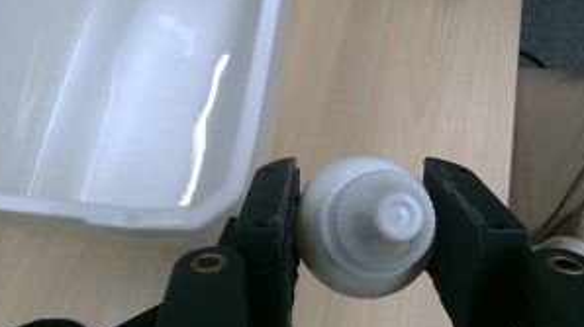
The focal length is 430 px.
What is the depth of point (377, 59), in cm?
32.1
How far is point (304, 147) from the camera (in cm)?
29.5
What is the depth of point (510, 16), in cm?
33.6
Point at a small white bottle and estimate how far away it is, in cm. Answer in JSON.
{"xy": [365, 214], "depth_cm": 8.0}
